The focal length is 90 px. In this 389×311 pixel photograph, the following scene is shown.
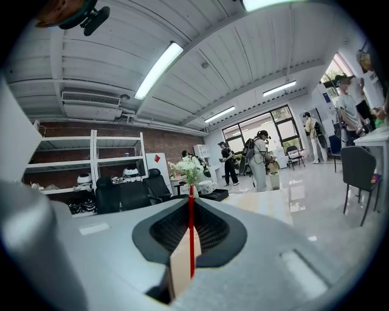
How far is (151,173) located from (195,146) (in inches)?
106.64

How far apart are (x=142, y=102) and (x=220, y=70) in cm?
194.7

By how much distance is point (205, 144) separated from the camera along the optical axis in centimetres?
469.9

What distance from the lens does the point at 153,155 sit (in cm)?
204.7

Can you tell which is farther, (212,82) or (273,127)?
(273,127)

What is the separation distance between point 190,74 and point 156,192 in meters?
2.50

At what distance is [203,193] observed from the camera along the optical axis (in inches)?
25.38

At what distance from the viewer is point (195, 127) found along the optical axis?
4.53 meters

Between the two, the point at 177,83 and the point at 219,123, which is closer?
the point at 177,83

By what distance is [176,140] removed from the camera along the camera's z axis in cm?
358.5

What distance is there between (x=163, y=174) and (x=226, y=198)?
1.82 metres

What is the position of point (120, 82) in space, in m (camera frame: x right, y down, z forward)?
(-1.432, -1.414, 1.266)

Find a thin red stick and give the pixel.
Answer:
(190, 243)

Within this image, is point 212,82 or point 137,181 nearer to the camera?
point 137,181

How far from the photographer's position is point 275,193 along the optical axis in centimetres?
38.8

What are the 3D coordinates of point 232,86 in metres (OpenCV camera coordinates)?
(1.132, -1.883, 2.108)

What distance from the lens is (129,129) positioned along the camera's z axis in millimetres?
2283

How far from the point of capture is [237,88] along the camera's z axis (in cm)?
223.4
